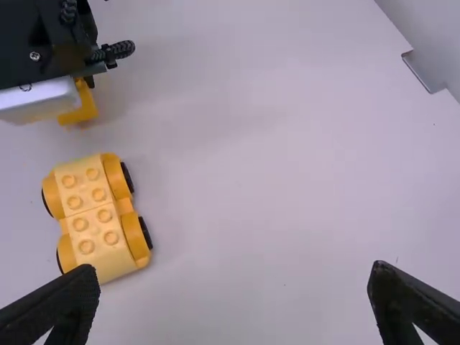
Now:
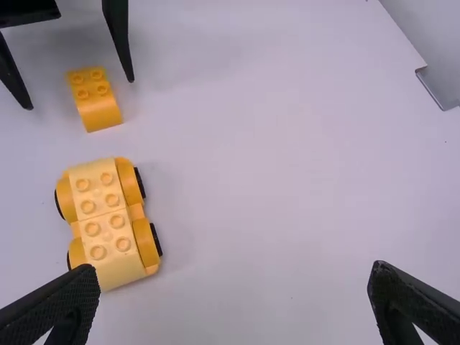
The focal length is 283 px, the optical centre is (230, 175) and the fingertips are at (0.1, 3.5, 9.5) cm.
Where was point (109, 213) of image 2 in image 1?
[96, 208]
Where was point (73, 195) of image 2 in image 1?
[59, 192]
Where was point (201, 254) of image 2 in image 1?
[192, 245]
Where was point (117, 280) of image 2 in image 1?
[108, 274]
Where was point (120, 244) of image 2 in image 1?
[108, 238]
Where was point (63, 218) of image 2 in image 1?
[51, 215]
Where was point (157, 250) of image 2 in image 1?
[146, 243]
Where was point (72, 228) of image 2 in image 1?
[61, 224]
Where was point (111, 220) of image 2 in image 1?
[98, 214]
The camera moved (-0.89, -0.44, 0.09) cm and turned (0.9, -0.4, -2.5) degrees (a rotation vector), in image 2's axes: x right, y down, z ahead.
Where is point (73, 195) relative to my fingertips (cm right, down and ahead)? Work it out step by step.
Same point in image 1: (59, 192)
Lens distortion: small
Without the rotation = (59, 192) rotated by (-0.9, 0.4, 2.5) degrees = (61, 189)
Disparity in x = 61 - 73 = -12 px
Pixels from centre = 61 - 230 = -169 px
Depth = (focal length * move right - pixels from centre * move ahead) / disparity = (283 * (-0.89) - (-169) * 0.09) / (-12) = (-251.87 - (-15.21)) / (-12) = -236.66 / (-12) = 19.7 cm
Right of the camera = (x - centre x) * depth / focal length = (73 - 230) * 19.7 / 283 = -10.9 cm
Down from the camera = (y - centre y) * depth / focal length = (195 - 175) * 19.7 / 283 = 1.4 cm
Offset = (right, down, depth) - fingertips = (-10.9, 1.4, 19.7) - (0.1, 3.5, 9.5) = (-11.0, -2.1, 10.2) cm
Is that point where the fingertips would close? no
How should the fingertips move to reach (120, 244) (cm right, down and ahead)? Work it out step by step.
Same point in image 1: (108, 238)
Lens distortion: small
Without the rotation = (108, 238) rotated by (-0.9, 0.4, 2.5) degrees = (107, 237)
Disparity in x = 107 - 120 = -13 px
Pixels from centre = 107 - 230 = -123 px
Depth = (focal length * move right - pixels from centre * move ahead) / disparity = (283 * (-0.89) - (-123) * 0.09) / (-13) = (-251.87 - (-11.07)) / (-13) = -240.8 / (-13) = 18.5 cm
Right of the camera = (x - centre x) * depth / focal length = (120 - 230) * 18.5 / 283 = -7.2 cm
Down from the camera = (y - centre y) * depth / focal length = (244 - 175) * 18.5 / 283 = 4.5 cm
Offset = (right, down, depth) - fingertips = (-7.2, 4.5, 18.5) - (0.1, 3.5, 9.5) = (-7.3, 1.0, 9.0) cm
Is that point where the fingertips would close? no
